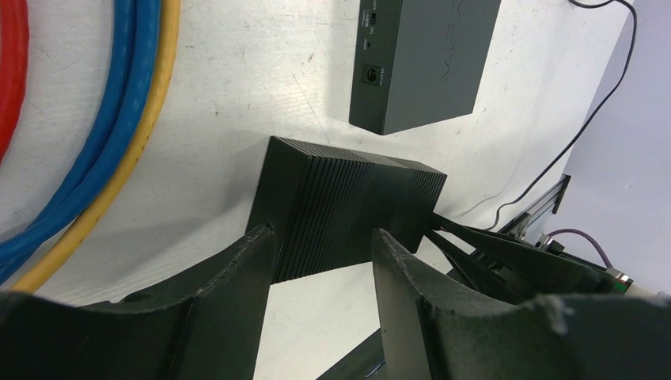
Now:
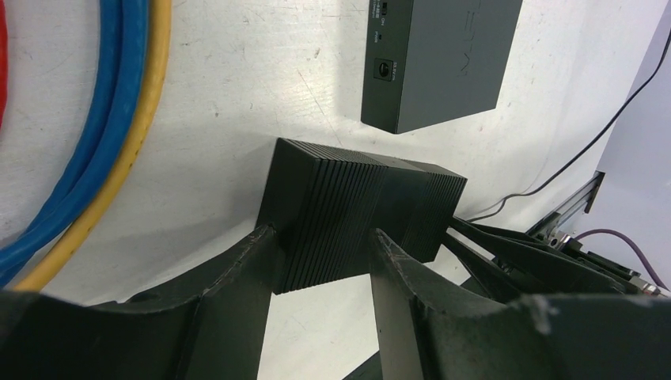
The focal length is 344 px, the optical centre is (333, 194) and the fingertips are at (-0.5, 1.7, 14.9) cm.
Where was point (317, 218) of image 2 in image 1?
[309, 212]
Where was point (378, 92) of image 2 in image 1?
[366, 95]
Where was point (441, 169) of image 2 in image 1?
[423, 166]
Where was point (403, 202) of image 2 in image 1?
[387, 198]
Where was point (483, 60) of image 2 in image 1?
[461, 69]
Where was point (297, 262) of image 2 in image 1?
[289, 255]
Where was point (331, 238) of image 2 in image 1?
[321, 230]
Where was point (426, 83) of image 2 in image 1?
[410, 89]
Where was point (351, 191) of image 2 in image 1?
[340, 187]
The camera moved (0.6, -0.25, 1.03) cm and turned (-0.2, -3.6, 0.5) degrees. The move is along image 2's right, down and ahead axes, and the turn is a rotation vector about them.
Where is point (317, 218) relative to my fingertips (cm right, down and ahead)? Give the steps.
Match in image 1: (309, 212)
Lens distortion: small
Corrected for the turn = (309, 212) rotated by (0.2, 3.6, -0.5) degrees = (331, 211)
Disparity in x = 331 - 317 = 14 px
Pixels from centre = 331 - 333 = -2 px
Depth = (focal length * move right - pixels from centre * move ahead) / disparity = (344 * 0.6 - (-2) * 1.03) / 14 = (206.4 - (-2.06)) / 14 = 208.46 / 14 = 14.9 cm
Right of the camera = (x - centre x) * depth / focal length = (317 - 333) * 14.9 / 344 = -0.7 cm
Down from the camera = (y - centre y) * depth / focal length = (218 - 194) * 14.9 / 344 = 1.0 cm
Offset = (right, down, depth) - fingertips = (-0.7, 1.0, 14.9) - (-0.5, 1.7, 14.9) = (-0.2, -0.7, 0.0) cm
Between the fingers? yes
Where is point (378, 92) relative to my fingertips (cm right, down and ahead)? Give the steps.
Match in image 1: (366, 95)
Lens distortion: small
Corrected for the turn = (366, 95) rotated by (0.2, 3.6, -0.5) degrees = (387, 93)
Disparity in x = 387 - 378 = 9 px, too small to triangulate
Estimated depth: about 17.0 cm
Right of the camera = (x - centre x) * depth / focal length = (378 - 333) * 17.0 / 344 = 2.2 cm
Down from the camera = (y - centre y) * depth / focal length = (92 - 194) * 17.0 / 344 = -5.0 cm
Offset = (right, down, depth) - fingertips = (2.2, -5.0, 17.0) - (-0.5, 1.7, 14.9) = (2.7, -6.7, 2.1) cm
Between the fingers? no
